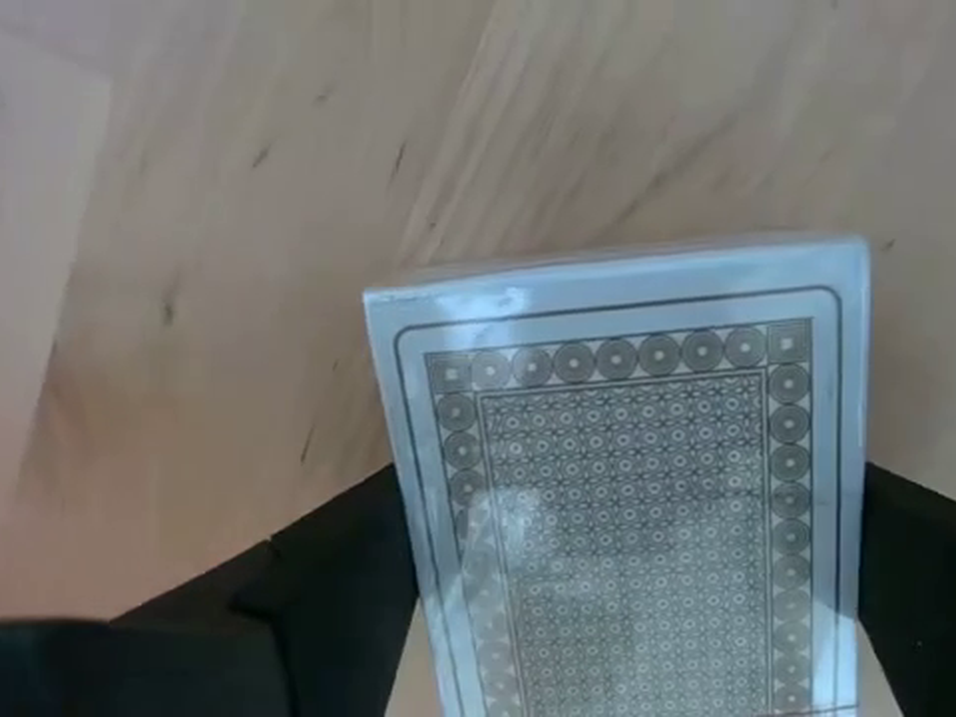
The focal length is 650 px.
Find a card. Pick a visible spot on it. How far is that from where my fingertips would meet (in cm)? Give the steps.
Where the fingertips would meet: at (620, 477), depth ≈ 11.0 cm
Card: at (624, 391), depth ≈ 8.4 cm
Ahead = object depth - fingertip depth = 8.4 - 11.0 = -2.6 cm
Right of the fingertips ≈ -0.2 cm
Down from the fingertips ≈ -1.6 cm
Distance = √(ahead² + right² + down²) = √((-2.6)² + (-0.2)² + (-1.6)²) = 3.1 cm
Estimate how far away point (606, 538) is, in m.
0.089
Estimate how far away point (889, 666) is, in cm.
8.6
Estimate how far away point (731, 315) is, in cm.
8.0
